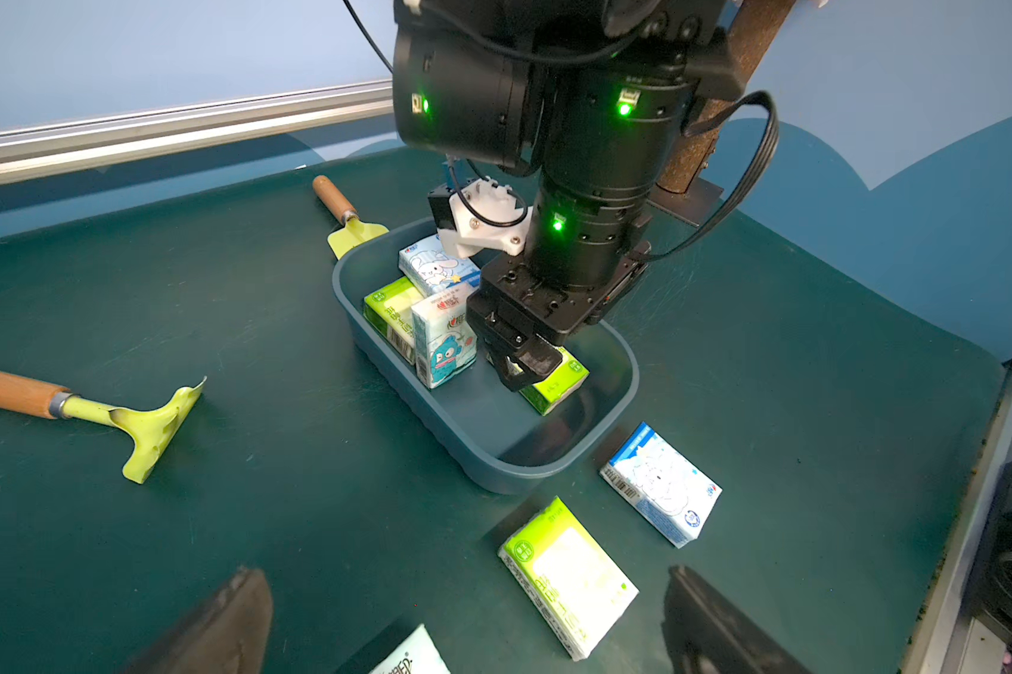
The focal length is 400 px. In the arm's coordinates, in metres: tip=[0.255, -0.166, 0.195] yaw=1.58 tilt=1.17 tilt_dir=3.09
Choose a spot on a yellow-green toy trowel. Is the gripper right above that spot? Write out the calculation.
Yellow-green toy trowel: pixel (353, 223)
Spot straight below the gripper: (430, 643)
Gap right in the image ≈ -0.100 m
Gap up in the image ≈ 0.341 m
Image right, in the arm's axes = (cos(yaw), sin(yaw)) = (cos(1.58), sin(1.58)) = (-0.009, 1.000)
Image up, in the arm's axes = (-sin(yaw), cos(yaw)) = (-1.000, -0.009)
Move = gap right * image right + gap up * image up = -0.100 * (-0.009, 1.000) + 0.341 * (-1.000, -0.009) = (-0.340, -0.103) m
New position = tip + move = (0.255, -0.166) + (-0.340, -0.103) = (-0.085, -0.269) m
Length of the move = sqrt((-0.340)^2 + (-0.103)^2) = 0.355 m
Lined up (within 0.02 m)? 0.355 >= 0.02, so no
